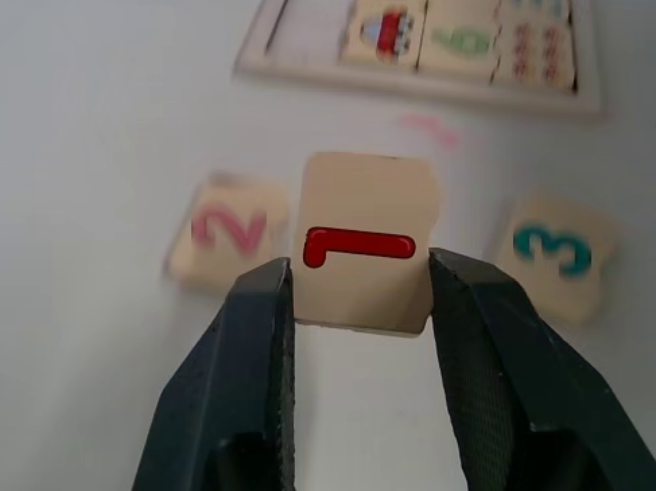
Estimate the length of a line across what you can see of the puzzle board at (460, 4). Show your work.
Actual size ≈ 13.2 cm
Endpoints: (261, 4), (589, 4)
Size in pixels = 589 − 261 = 328 px
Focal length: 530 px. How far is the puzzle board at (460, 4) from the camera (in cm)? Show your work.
Depth = focal length × actual size / size in pixels = 530 × 13.2 / 328 = 21.3 cm
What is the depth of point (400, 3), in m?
0.211
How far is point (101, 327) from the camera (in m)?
0.144
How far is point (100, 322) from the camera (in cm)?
14.5
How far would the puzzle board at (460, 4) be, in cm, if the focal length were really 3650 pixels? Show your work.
Depth = focal length × actual size / size in pixels = 3650 × 13.2 / 328 = 146.9 cm
